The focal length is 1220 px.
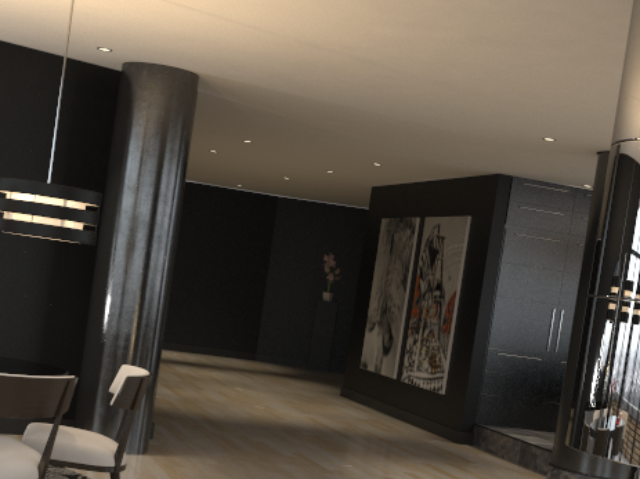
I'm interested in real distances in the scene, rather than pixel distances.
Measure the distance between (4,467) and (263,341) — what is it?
14726 millimetres

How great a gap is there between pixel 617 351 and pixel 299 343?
1564 cm

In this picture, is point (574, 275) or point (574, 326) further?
point (574, 275)

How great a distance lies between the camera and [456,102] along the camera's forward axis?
842 centimetres

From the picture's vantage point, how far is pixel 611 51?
20.4 ft

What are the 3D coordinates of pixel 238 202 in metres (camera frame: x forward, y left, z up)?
(19.90, 1.33, 0.59)

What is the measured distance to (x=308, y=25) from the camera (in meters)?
6.60

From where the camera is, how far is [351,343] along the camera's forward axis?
616 inches

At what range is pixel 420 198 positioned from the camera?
14148mm

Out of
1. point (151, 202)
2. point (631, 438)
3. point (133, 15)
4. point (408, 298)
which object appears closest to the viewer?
point (631, 438)

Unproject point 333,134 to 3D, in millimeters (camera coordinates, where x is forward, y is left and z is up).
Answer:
(11069, -122, 933)

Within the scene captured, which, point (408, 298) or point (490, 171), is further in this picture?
point (408, 298)

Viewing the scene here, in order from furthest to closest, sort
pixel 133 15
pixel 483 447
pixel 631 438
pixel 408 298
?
pixel 408 298, pixel 483 447, pixel 133 15, pixel 631 438

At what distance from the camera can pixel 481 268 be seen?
40.4 feet

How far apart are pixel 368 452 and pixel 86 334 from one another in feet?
9.98

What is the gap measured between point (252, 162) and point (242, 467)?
21.9 ft

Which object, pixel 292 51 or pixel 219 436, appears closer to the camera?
pixel 292 51

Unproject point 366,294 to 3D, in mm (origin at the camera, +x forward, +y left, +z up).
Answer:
(15379, -590, -703)

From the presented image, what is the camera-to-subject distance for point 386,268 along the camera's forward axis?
48.5ft

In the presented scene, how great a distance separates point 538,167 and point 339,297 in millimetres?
8986

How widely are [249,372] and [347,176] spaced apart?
13.1 feet

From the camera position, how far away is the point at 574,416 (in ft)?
15.4

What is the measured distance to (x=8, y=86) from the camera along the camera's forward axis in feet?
28.0
